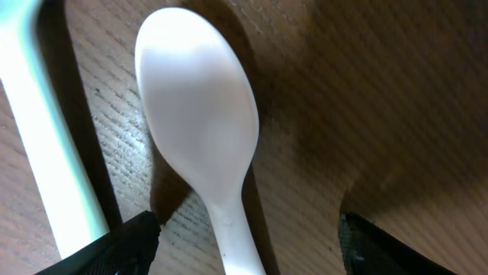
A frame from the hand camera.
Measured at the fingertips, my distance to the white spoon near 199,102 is 5.1 centimeters.
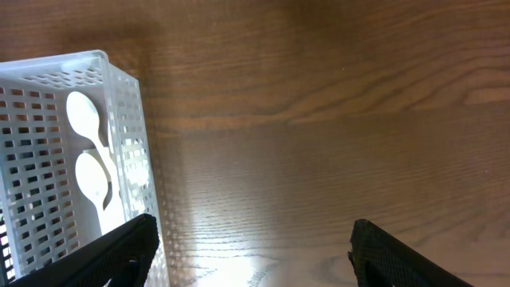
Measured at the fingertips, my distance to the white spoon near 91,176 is 30.1 centimeters.
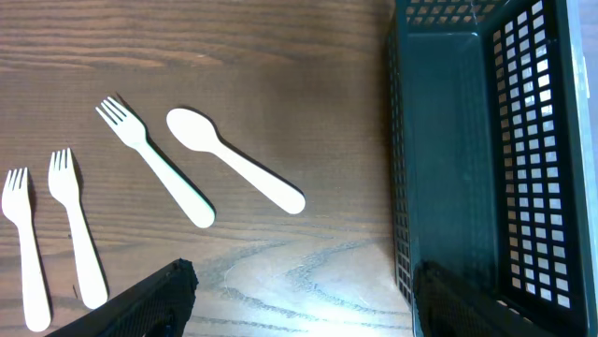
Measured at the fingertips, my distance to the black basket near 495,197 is 27.8 centimeters.
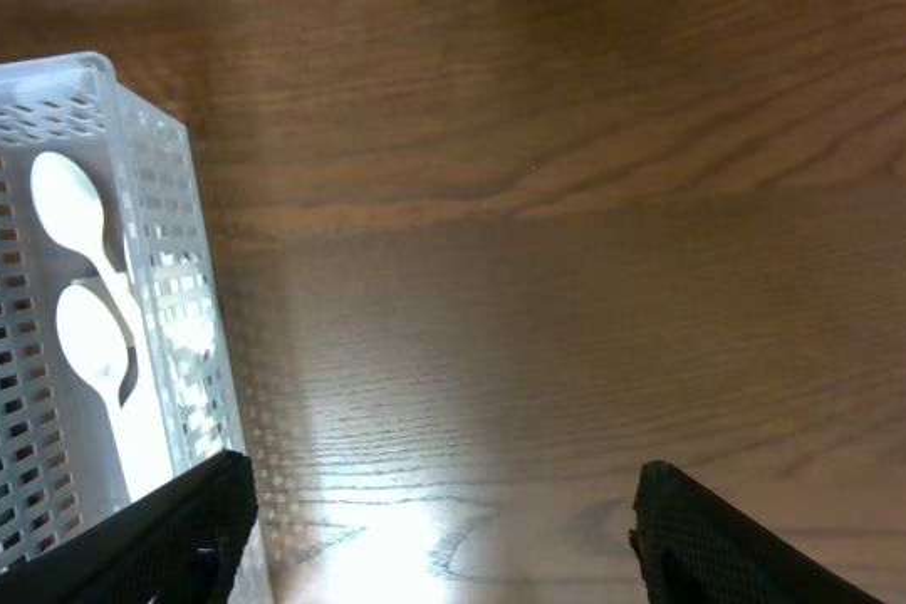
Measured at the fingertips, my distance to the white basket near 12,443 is 30.8 centimeters.
